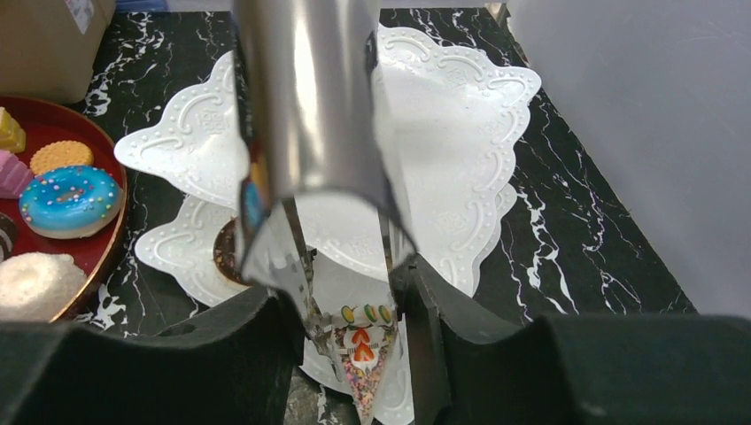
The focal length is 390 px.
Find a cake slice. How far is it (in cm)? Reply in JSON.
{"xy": [17, 176], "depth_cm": 32.1}
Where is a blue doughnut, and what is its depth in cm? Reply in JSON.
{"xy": [71, 198], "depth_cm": 30.5}
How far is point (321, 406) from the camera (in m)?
0.270
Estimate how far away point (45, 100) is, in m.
0.380
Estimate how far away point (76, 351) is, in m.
0.037
